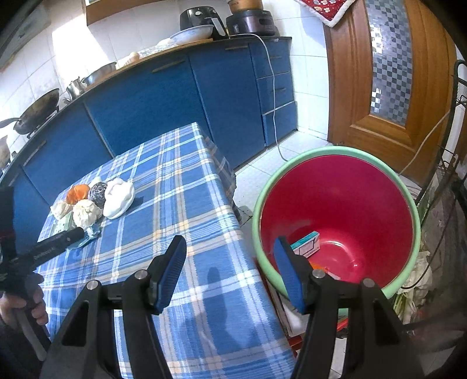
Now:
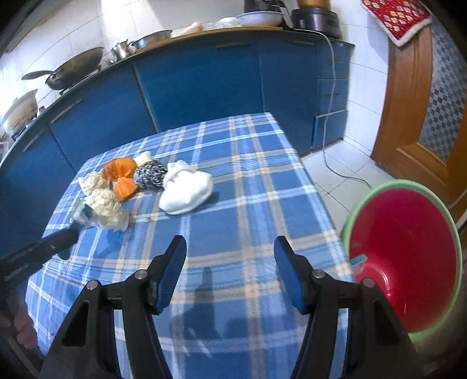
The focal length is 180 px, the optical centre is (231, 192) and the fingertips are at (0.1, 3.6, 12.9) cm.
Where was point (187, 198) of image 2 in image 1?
[119, 205]
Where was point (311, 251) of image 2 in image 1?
[203, 226]
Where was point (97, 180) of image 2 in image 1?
[64, 206]
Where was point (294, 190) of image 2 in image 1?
[197, 181]
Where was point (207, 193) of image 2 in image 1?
[130, 198]
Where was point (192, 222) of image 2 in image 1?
[125, 221]
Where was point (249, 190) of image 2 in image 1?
[163, 189]
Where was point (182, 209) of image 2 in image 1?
[117, 213]
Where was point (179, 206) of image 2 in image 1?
[115, 212]
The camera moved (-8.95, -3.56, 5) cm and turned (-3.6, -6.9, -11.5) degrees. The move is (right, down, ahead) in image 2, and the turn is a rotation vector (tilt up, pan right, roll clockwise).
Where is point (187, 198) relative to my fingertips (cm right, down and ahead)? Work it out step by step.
Match in image 1: (119, 205)
Lens distortion: too large to triangulate
Estimated depth ≈ 20.0 cm
Right of the camera = (x − centre x) × depth / focal length = (187 − 231) × 20.0 / 180 = -4.9 cm
Down from the camera = (y − centre y) × depth / focal length = (198 − 192) × 20.0 / 180 = 0.7 cm
Offset = (right, down, depth) − fingertips = (-4.9, 0.7, 20.0) − (0.1, 3.6, 12.9) = (-5.0, -2.9, 7.1) cm
Between the fingers? no
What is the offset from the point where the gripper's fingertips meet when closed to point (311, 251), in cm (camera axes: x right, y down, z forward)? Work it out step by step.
Match in image 1: (203, 226)
Lens distortion: too large to triangulate
Estimated depth ≈ 15.2 cm
Right of the camera ≈ 7.6 cm
Down from the camera ≈ 5.6 cm
Offset = (right, down, depth) − fingertips = (7.6, 5.6, 15.2) − (0.1, 3.6, 12.9) = (7.5, 2.0, 2.3) cm
Between the fingers? no
